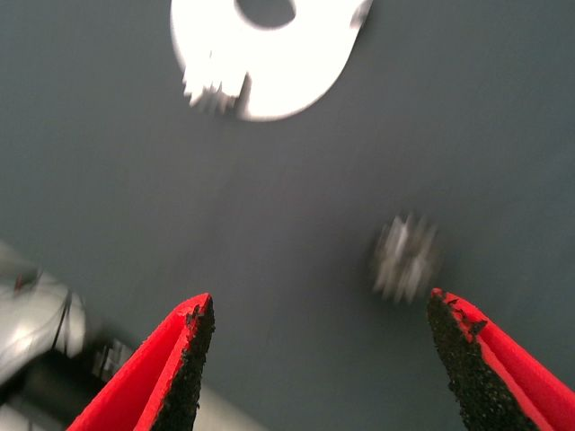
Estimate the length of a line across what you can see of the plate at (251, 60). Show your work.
True size: about 11.9 cm
Edge pixels: (177, 60), (347, 60)
Size in the image = 347 - 177 = 170 px
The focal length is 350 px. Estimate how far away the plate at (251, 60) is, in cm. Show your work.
Distance = focal length * true size / size in the image = 350 * 11.9 / 170 = 24.5 cm
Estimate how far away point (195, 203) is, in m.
0.25
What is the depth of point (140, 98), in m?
0.24
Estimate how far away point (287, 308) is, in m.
0.27
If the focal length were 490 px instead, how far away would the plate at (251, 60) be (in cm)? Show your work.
Distance = focal length * true size / size in the image = 490 * 11.9 / 170 = 34.3 cm
